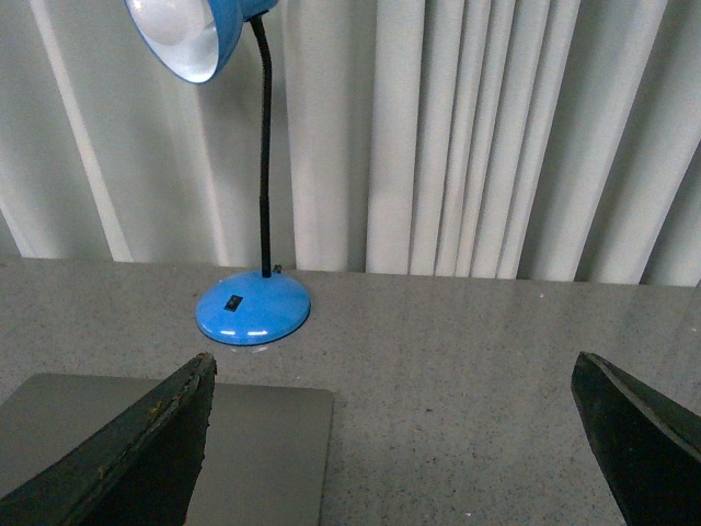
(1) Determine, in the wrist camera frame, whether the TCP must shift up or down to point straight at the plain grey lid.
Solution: down
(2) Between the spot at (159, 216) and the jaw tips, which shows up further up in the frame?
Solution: the spot at (159, 216)
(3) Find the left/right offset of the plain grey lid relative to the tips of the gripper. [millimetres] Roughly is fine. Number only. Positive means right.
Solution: -81
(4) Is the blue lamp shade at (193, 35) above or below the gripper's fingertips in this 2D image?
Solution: above
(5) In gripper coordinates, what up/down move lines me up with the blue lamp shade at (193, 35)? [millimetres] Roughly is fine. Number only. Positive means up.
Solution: 57
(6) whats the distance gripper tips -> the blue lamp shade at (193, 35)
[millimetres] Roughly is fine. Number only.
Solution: 371
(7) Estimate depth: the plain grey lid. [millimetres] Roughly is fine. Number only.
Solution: 348
